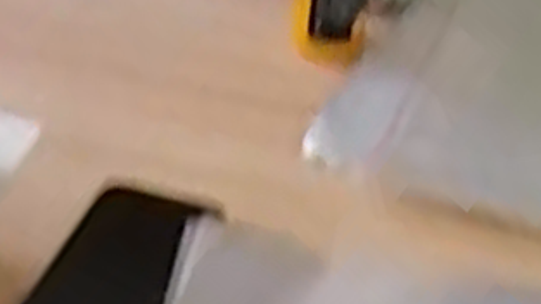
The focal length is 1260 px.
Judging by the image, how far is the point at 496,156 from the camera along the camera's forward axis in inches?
30.68

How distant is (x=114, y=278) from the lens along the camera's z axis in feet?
2.173

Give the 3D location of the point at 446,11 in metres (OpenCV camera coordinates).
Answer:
(0.123, -0.099, 0.878)

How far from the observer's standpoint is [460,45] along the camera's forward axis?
853 mm

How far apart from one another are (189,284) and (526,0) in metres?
0.367

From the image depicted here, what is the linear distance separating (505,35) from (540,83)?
0.047m

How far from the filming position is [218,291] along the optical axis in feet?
2.141

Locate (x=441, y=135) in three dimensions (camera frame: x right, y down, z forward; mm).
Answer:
(106, -10, 782)

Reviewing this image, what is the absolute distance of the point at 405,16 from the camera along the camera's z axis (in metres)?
0.874

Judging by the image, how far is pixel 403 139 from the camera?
771 mm

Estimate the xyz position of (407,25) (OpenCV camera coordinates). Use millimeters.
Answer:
(94, -88, 867)

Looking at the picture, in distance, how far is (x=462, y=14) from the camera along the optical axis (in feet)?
2.863

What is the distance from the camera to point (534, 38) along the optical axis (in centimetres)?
86.3

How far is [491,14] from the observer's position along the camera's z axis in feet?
2.862
